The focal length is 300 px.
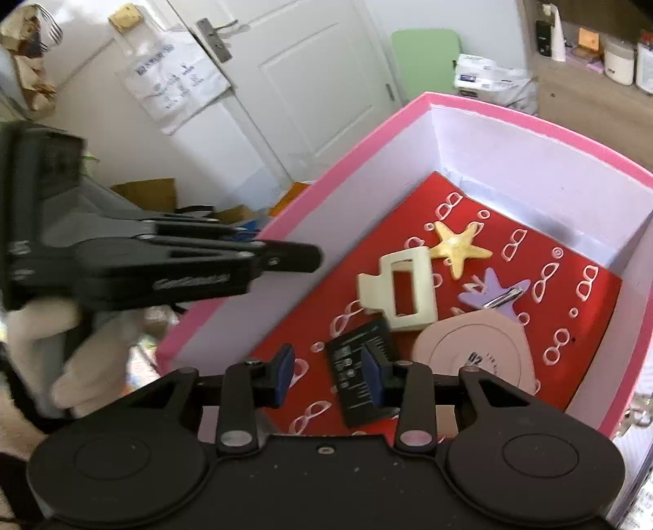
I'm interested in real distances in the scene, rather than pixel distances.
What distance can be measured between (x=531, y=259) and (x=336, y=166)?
0.158m

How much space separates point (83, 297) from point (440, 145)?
0.916 ft

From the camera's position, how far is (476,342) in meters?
0.160

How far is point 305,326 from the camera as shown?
22.6 cm

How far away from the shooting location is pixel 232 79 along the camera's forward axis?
891mm

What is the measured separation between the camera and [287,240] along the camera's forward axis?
208 millimetres

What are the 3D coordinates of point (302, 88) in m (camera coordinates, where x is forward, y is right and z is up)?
(1.076, -0.094, 0.817)

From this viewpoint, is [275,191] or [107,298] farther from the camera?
[275,191]

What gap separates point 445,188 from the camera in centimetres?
24.5

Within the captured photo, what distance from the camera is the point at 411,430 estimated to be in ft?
0.198

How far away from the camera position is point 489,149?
0.628 feet

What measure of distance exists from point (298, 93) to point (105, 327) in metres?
1.252

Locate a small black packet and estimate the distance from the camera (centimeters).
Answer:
[351, 363], 19.5 centimeters

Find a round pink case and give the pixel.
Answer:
(477, 359)

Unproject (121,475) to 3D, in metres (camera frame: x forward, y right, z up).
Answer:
(0.039, -0.039, -0.036)

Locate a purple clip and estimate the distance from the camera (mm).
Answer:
(494, 292), 186 mm

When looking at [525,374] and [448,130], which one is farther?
[448,130]

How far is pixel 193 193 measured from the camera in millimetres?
1054

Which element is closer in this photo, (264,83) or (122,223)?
(122,223)

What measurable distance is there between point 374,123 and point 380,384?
1565mm

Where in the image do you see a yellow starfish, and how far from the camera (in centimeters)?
(459, 247), 21.3 centimeters
